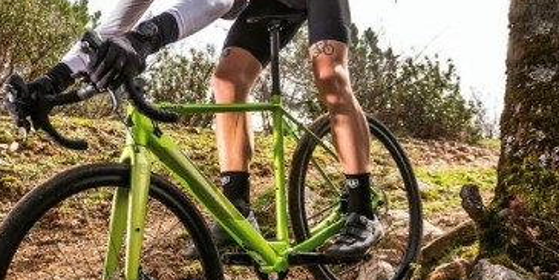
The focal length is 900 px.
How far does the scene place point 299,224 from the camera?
15.7 feet

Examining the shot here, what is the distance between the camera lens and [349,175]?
4.57 m

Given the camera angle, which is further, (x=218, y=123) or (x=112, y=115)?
(x=112, y=115)

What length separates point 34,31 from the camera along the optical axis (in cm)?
958

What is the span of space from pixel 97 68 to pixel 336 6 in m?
1.60

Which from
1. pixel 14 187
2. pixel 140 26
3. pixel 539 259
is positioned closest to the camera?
pixel 140 26

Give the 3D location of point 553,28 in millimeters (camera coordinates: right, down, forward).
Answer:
(1318, -538, 4456)

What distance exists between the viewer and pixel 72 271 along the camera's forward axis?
3492 mm

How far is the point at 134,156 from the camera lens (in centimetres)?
328

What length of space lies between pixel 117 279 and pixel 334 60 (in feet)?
5.23

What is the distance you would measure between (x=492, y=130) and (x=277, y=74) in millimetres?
10249

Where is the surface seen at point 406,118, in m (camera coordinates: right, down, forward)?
(1.56, -0.26, 11.25)

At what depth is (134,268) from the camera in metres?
3.27

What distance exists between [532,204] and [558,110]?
1.55ft

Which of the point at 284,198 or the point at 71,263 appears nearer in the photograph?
the point at 71,263

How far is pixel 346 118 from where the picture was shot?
4.50 metres

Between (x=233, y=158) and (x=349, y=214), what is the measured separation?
2.20 feet

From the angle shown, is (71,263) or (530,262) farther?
(530,262)

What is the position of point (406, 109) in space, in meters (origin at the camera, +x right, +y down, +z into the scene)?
(1.56, -0.38, 11.23)

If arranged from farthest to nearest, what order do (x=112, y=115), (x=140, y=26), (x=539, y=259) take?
(x=112, y=115) > (x=539, y=259) > (x=140, y=26)

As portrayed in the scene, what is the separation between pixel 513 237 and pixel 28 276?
2173mm

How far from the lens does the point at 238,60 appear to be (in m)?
4.31

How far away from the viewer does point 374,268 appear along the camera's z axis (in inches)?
210
